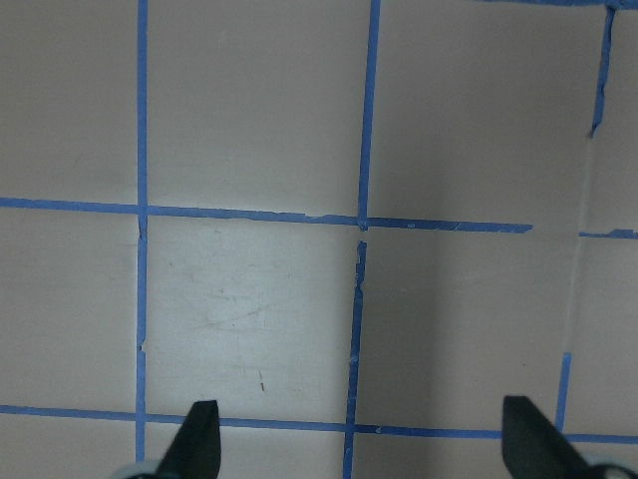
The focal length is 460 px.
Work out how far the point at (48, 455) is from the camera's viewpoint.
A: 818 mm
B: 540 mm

B

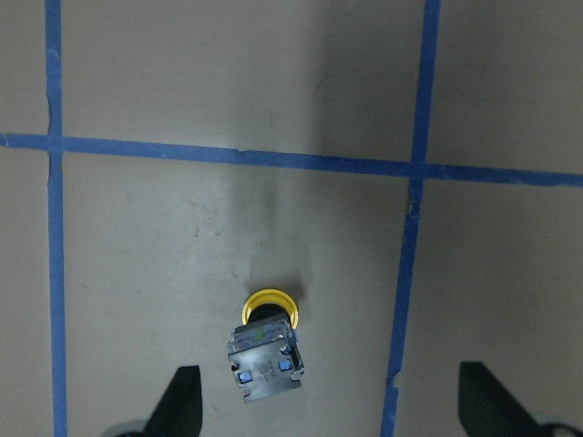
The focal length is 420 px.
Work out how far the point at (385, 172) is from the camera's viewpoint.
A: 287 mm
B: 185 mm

A

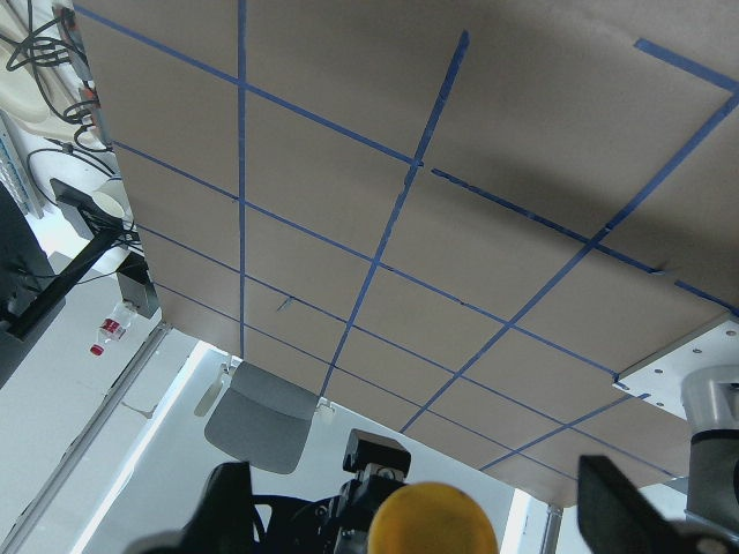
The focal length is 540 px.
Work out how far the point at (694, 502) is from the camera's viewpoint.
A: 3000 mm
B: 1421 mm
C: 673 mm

C

